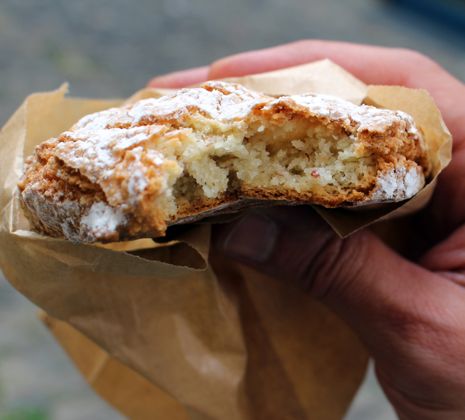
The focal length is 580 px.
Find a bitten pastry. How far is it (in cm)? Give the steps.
Position in the image: (216, 160)
Edges: (18, 183), (422, 140)
Size in the image = √((422 − 18)² + (183 − 140)²) = 406 px
True size ≈ 9.0 cm
Distance = focal length × true size ÷ size in the image = 580 × 9.0 ÷ 406 = 12.9 cm
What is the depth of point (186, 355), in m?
0.17
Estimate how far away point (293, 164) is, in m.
0.13
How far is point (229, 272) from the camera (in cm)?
18.1
